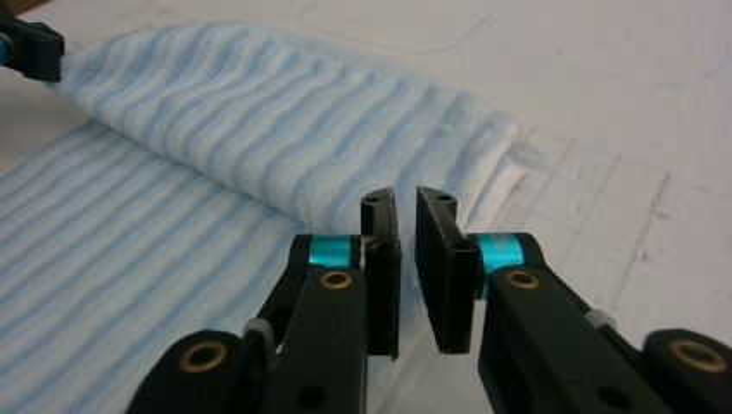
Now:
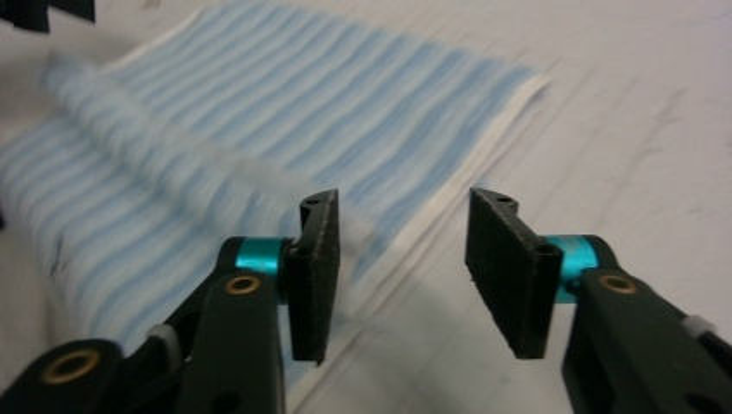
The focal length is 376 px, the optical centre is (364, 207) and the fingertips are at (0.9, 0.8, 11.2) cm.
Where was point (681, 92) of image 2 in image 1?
[668, 177]
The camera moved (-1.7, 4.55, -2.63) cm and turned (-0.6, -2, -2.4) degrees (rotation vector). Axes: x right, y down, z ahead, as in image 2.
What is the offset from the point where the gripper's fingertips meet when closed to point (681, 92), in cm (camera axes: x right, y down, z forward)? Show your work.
In image 1: (668, 177)
Lens distortion: small
With the camera's turn undone = (668, 177) rotated by (0.6, 2, 2.4) degrees = (692, 186)
Disparity in y = 186 − 92 = 94 px
Pixels from centre = 186 − 207 = -21 px
Depth = (focal length × move down − pixels from centre × move ahead) ÷ disparity = (376 × 4.55 − (-21) × (-2.63)) ÷ 94 = (1710.8 − 55.23) ÷ 94 = 1655.57 ÷ 94 = 17.6 cm
Right of the camera ≈ 15.0 cm
Down from the camera ≈ -5.5 cm
Offset = (right, down, depth) − fingertips = (15.0, -5.5, 17.6) − (0.9, 0.8, 11.2) = (14.1, -6.3, 6.4) cm
Between the fingers? no
